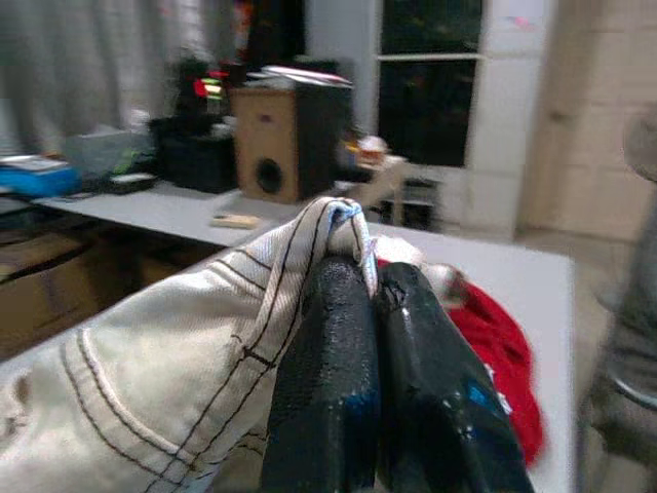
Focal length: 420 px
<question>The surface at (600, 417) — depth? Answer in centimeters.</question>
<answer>I'd estimate 94.5 centimeters.</answer>
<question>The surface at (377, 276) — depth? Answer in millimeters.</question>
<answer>Approximately 84 millimeters.</answer>
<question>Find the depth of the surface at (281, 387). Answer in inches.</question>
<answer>2.5 inches.</answer>
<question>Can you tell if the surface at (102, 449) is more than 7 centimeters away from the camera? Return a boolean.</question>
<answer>true</answer>
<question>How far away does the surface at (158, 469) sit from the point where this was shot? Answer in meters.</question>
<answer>Roughly 0.113 meters from the viewpoint.</answer>
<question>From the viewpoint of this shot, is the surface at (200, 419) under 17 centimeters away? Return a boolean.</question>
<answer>true</answer>
